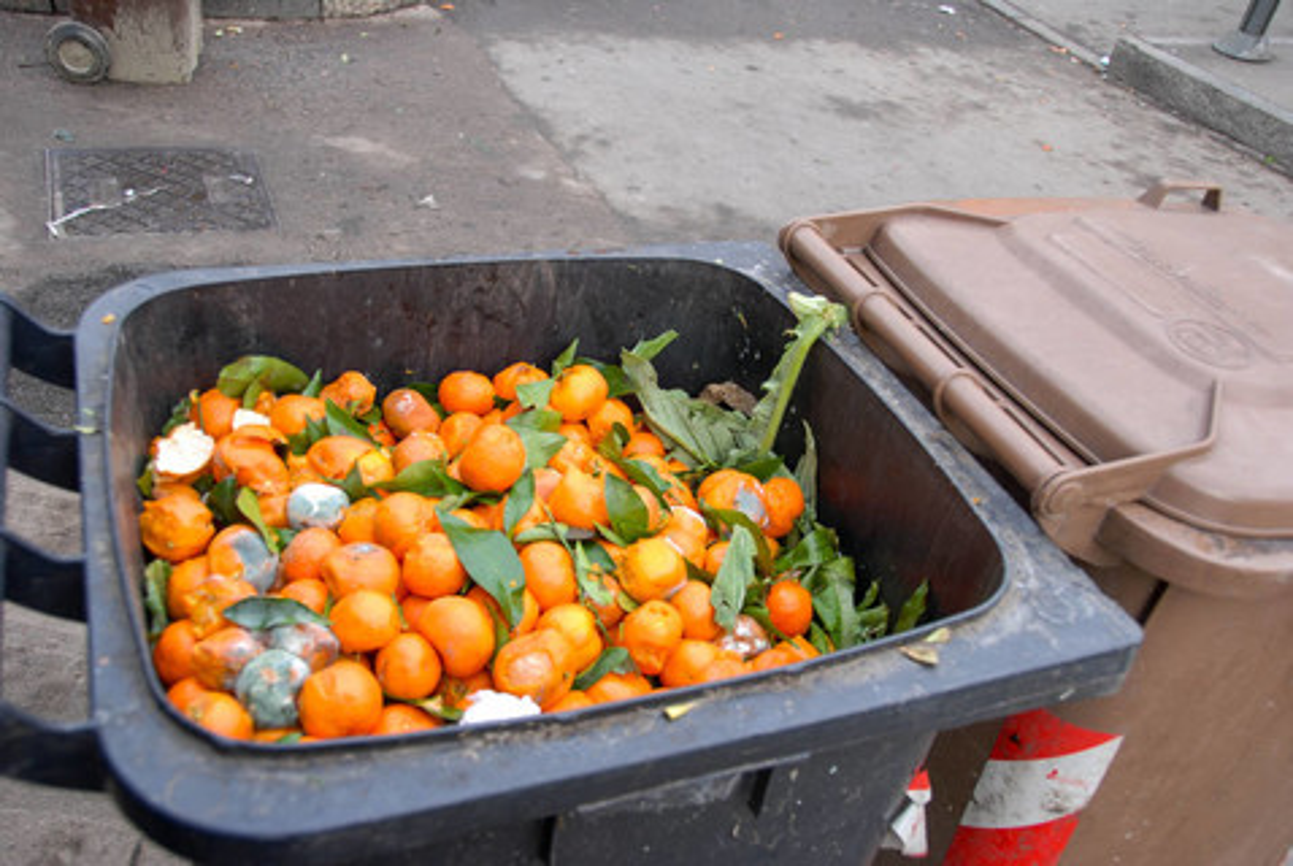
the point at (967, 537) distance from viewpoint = 4.1 feet.
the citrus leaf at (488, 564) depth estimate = 4.0 feet.
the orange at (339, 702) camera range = 3.6 feet.
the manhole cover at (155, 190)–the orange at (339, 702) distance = 6.0 feet.
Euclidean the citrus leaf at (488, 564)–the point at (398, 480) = 0.5 feet.
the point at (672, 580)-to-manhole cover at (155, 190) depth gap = 4.8 feet.
